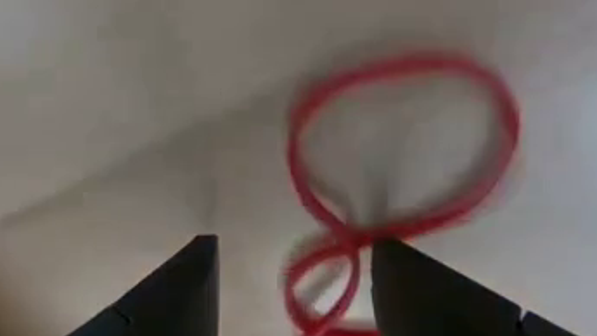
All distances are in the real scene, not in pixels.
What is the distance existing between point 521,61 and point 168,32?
0.193 feet

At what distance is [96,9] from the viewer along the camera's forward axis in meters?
0.091

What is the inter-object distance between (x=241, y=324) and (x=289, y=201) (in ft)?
0.144

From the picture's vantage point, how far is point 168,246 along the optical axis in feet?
0.412

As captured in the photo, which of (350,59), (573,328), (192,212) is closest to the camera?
(350,59)

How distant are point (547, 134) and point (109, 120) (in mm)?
80

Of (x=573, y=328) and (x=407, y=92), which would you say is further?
(x=573, y=328)

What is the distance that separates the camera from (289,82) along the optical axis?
100mm

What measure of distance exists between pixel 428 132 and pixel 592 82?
2.7 cm

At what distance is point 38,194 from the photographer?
0.116 meters

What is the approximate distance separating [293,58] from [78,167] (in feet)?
0.165

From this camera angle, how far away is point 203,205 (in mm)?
117

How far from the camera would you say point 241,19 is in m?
0.092

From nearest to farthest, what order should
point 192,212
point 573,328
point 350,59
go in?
point 350,59
point 192,212
point 573,328

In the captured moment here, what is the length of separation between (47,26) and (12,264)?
6.7 cm

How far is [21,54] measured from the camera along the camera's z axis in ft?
0.313

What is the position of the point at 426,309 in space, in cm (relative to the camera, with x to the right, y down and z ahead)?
(1.8, 2.0, 8.3)

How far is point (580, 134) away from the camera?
0.348 ft

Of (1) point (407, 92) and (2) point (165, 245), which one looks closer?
(1) point (407, 92)

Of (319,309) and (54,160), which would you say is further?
(319,309)

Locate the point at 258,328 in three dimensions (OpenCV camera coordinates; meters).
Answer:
(-0.011, 0.041, 0.143)

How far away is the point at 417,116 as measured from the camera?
0.341ft

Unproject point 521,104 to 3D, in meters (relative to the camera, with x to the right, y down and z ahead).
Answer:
(0.038, -0.011, 0.102)
